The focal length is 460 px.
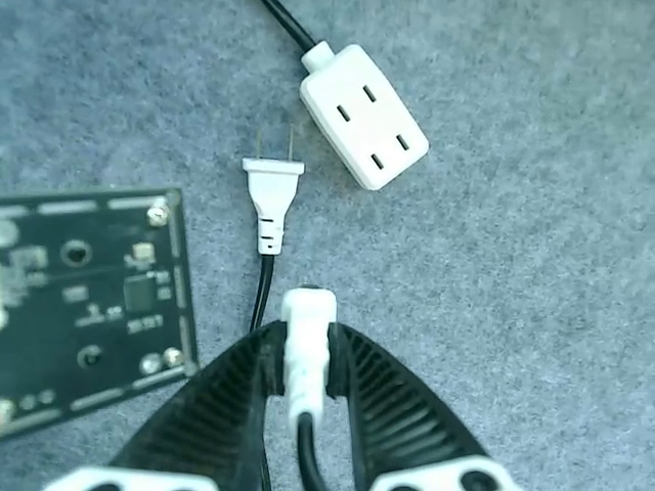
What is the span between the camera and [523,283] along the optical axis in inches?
8.84

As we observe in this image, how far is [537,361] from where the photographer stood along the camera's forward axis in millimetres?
235

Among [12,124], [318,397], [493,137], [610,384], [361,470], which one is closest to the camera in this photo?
[361,470]

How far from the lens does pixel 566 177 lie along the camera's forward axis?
0.706 ft

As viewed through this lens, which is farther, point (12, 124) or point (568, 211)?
point (568, 211)

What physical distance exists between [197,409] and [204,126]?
124mm

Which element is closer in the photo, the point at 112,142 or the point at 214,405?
the point at 214,405

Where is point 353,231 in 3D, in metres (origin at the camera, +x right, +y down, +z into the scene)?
(0.005, -0.006, 0.204)

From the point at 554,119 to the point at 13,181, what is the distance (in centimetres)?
22.5

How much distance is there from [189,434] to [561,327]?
203mm

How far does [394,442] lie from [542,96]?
0.18 m

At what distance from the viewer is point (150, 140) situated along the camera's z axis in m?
0.18

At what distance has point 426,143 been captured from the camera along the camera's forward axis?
0.18 meters

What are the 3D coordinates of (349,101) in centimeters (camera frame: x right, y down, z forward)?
(0.3, -5.3, 17.1)

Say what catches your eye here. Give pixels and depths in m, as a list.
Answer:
- outlet block (363, 103): 0.172 m
- loose two-prong plug (271, 194): 0.184 m

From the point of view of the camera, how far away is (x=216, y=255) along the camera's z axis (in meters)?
0.20

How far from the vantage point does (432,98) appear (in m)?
0.20

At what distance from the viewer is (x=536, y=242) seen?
22.1cm
